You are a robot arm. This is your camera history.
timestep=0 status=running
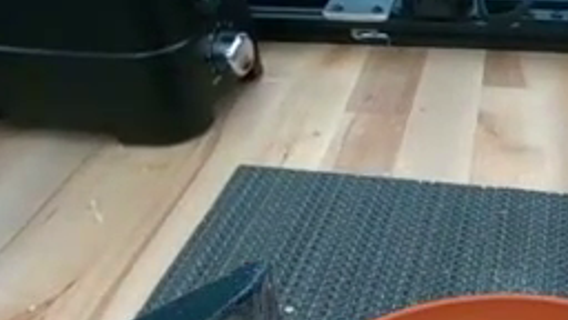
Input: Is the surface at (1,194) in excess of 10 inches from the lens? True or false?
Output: True
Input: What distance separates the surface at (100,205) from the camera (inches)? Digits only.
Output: 16.8
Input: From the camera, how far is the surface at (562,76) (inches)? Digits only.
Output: 18.9
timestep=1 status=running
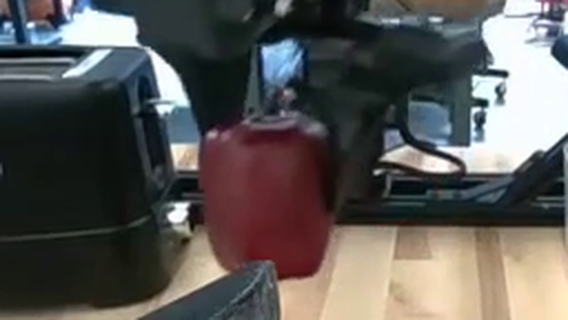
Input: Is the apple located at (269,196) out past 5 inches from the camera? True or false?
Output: True
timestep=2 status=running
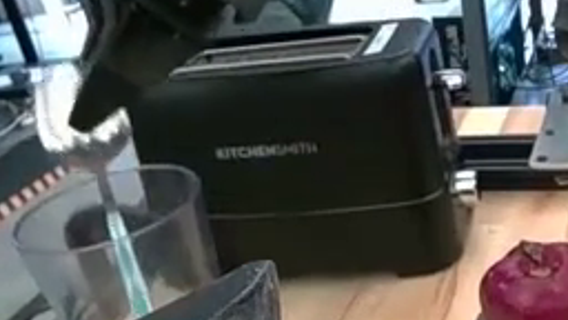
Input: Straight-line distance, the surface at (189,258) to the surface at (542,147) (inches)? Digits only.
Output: 14.0
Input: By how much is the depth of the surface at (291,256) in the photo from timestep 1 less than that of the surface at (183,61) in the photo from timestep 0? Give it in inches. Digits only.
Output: 4.4
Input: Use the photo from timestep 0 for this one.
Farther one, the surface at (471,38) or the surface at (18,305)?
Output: surface at (471,38)
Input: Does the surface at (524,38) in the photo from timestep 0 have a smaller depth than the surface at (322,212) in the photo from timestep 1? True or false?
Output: False
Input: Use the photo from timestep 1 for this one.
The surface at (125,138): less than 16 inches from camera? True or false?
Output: False
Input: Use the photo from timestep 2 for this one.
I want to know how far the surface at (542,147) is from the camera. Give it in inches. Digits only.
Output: 23.5
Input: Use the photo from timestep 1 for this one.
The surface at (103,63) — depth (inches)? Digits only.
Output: 21.5
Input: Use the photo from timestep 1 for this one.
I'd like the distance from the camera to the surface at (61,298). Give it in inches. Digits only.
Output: 21.4
